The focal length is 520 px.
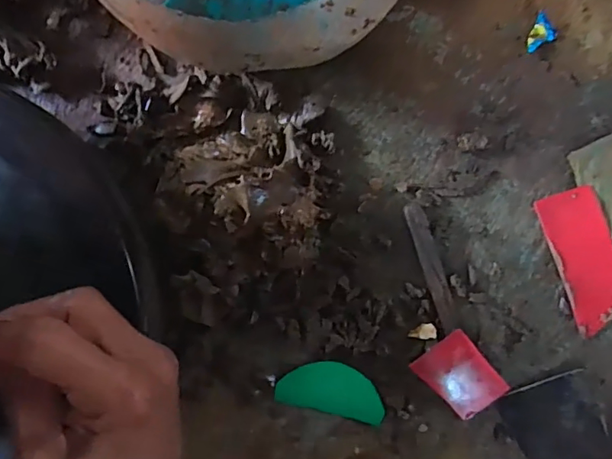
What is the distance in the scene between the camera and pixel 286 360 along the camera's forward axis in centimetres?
40.6

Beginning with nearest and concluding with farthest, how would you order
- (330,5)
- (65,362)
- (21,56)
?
(65,362)
(330,5)
(21,56)

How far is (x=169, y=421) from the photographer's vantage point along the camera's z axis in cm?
25.3

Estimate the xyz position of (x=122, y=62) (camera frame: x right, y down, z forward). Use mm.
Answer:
(-142, -129, 409)

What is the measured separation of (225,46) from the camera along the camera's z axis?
302mm

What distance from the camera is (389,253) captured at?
1.336 feet

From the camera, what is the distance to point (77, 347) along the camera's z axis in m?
0.228

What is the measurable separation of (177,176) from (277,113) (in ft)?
0.301

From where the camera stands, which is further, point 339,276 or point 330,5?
point 339,276

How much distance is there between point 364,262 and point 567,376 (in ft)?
0.594

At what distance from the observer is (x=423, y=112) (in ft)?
1.338

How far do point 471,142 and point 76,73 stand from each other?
1.014 feet

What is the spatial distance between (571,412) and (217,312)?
0.283 m

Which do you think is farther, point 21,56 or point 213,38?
point 21,56

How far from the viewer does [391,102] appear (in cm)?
40.9

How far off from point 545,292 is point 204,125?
294 mm

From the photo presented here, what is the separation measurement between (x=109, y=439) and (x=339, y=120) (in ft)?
0.905

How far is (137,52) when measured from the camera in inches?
16.01

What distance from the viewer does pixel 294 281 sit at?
401 mm

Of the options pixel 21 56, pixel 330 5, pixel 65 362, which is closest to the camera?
pixel 65 362

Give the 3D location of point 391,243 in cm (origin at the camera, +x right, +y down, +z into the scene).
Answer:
(6.6, 1.1, 40.5)

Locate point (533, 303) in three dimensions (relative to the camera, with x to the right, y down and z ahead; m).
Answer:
(0.178, 0.058, 0.407)

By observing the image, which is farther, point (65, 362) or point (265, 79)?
point (265, 79)
